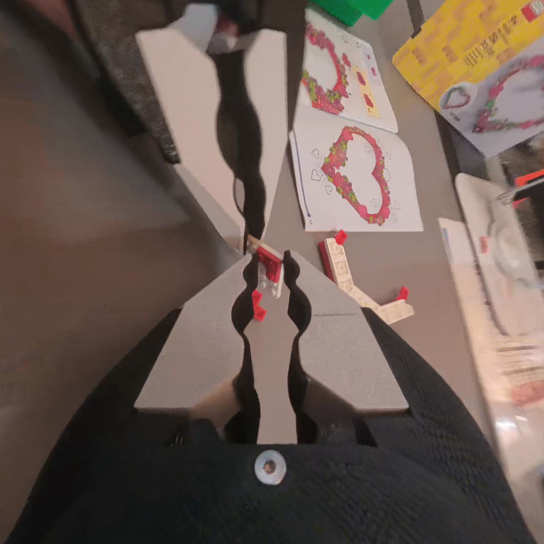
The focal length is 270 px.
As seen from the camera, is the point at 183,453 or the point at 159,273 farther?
the point at 159,273

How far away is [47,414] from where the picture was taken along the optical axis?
0.12 metres

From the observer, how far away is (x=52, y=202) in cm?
14.0

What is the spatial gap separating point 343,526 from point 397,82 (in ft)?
1.51

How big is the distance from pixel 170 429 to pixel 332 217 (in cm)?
21.2

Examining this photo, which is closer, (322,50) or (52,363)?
(52,363)

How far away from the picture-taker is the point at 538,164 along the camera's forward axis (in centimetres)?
341.5

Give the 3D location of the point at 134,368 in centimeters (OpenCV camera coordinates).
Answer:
(-3.8, 2.6, 7.3)

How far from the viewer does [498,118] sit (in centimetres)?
39.6

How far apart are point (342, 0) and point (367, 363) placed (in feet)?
1.30

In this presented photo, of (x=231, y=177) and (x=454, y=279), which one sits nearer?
(x=231, y=177)

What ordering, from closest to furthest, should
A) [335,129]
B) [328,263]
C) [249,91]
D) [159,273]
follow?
[249,91] → [159,273] → [328,263] → [335,129]

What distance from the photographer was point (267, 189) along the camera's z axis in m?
0.14

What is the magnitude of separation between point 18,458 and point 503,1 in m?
0.53

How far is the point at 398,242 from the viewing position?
0.28 meters

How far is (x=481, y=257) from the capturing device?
1.139 ft

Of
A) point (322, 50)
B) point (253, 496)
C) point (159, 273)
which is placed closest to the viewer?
point (253, 496)

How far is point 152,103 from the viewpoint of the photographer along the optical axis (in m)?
0.10

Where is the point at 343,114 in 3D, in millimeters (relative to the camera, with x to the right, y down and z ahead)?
(73, -161, 281)

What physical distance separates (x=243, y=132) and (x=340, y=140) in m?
0.16

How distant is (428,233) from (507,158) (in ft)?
12.49

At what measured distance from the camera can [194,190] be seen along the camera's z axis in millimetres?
124

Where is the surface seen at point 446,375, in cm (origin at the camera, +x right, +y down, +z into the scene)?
(17.1, 10.1, 26.0)
